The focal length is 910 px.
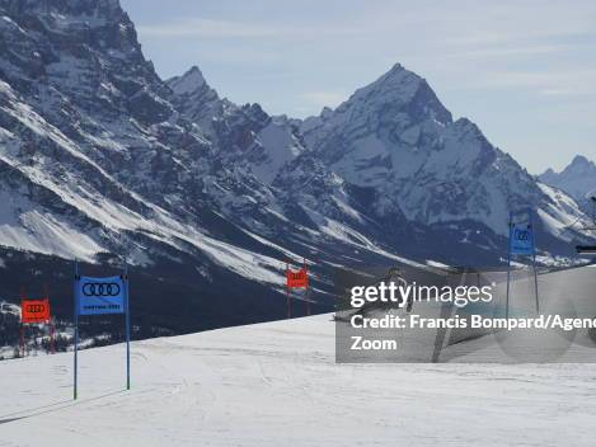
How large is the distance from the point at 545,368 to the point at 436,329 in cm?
785

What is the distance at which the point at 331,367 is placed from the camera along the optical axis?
26.4 metres

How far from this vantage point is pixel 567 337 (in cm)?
2924

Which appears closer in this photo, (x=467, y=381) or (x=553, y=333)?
(x=467, y=381)

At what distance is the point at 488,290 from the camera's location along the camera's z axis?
118 feet

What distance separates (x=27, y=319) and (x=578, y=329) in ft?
75.1

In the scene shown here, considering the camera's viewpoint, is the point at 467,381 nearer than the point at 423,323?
Yes

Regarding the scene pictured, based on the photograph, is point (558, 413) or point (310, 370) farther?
point (310, 370)

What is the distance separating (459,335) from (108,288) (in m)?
13.4

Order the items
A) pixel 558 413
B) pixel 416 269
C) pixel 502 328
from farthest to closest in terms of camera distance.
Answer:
1. pixel 416 269
2. pixel 502 328
3. pixel 558 413

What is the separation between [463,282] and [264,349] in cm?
958

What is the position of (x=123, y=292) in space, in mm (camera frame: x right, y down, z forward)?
(-4299, 1711, 22399)

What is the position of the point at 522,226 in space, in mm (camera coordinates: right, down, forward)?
(8556, 123, 35076)

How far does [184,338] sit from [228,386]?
1323 cm

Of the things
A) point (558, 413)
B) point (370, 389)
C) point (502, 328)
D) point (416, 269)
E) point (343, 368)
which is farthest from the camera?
point (416, 269)

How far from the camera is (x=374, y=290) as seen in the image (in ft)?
105

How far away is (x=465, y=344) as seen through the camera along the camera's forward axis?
29533 mm

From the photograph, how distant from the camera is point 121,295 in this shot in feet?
73.3

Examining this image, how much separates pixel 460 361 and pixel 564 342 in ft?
12.3

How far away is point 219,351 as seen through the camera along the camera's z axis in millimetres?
30916

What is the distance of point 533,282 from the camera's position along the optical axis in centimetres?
3779

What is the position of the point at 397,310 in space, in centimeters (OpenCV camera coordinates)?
(379, 334, 3511)

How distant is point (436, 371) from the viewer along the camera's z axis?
25317 millimetres
